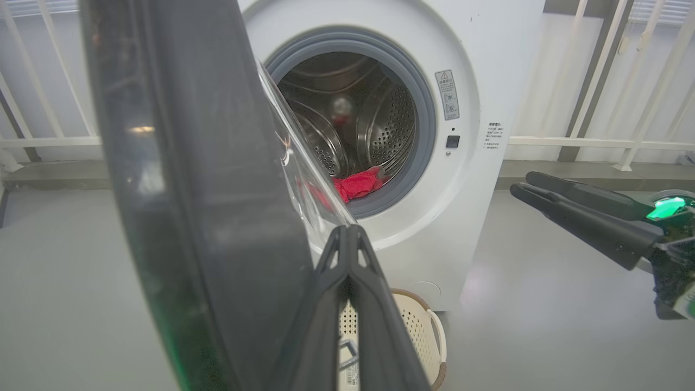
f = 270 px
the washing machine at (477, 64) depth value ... 40.6 cm
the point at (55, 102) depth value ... 106.7 cm
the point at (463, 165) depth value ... 49.5 cm
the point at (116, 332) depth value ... 62.9 cm
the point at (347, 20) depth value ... 38.4 cm
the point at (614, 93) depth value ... 125.9 cm
